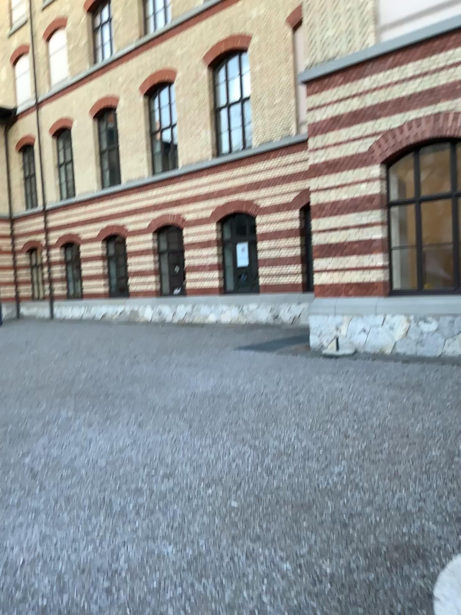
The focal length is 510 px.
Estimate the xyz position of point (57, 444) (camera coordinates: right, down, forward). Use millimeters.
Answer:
(-1617, 1351, 4805)

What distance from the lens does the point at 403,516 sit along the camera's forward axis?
10.3ft

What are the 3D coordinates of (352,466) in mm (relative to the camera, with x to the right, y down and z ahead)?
(954, 1276, 3943)

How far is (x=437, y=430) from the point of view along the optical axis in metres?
4.52

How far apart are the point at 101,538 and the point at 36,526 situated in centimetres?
52

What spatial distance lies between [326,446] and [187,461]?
1194 mm

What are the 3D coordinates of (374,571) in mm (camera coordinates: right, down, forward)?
(735, 1373, 2588)

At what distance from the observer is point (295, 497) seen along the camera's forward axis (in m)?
3.49

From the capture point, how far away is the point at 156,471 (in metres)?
4.09

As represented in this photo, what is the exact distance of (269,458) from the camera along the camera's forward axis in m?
4.22

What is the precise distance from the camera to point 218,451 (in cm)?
444

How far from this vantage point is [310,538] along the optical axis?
2955 mm

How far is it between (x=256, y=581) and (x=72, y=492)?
69.1 inches

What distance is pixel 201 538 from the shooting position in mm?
3027

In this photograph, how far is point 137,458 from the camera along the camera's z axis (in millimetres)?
4367
